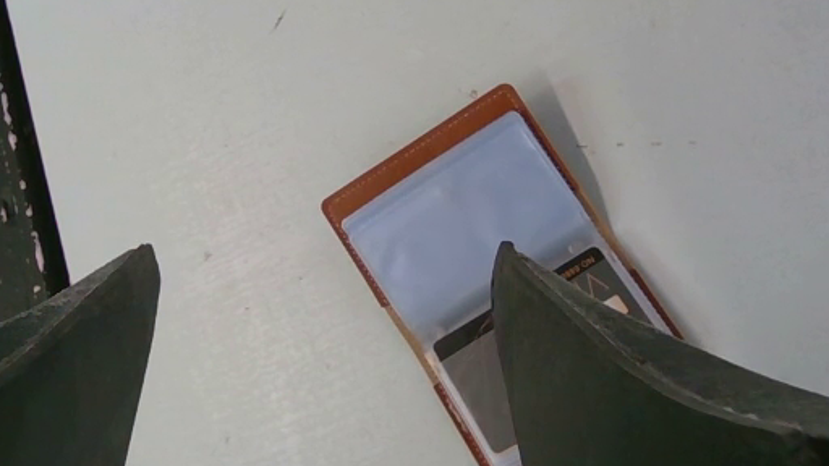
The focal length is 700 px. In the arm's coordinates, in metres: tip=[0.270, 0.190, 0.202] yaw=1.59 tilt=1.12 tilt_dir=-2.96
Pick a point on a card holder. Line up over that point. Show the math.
Card holder: pixel (473, 190)
Spot straight below the gripper: (448, 299)
Gap right in the picture ≈ 0.014 m
Gap up in the picture ≈ 0.048 m
Picture right, in the arm's axes = (cos(yaw), sin(yaw)) = (cos(1.59), sin(1.59)) = (-0.019, 1.000)
Picture up, in the arm's axes = (-sin(yaw), cos(yaw)) = (-1.000, -0.019)
Move = gap right × picture right + gap up × picture up = 0.014 × (-0.019, 1.000) + 0.048 × (-1.000, -0.019) = (-0.048, 0.013) m
Goal = tip + move = (0.270, 0.190) + (-0.048, 0.013) = (0.222, 0.203) m
Length of the move = √((-0.048)² + 0.013²) = 0.050 m
Lined up before moving (within 0.02 m)? 0.050 ≥ 0.02, so no
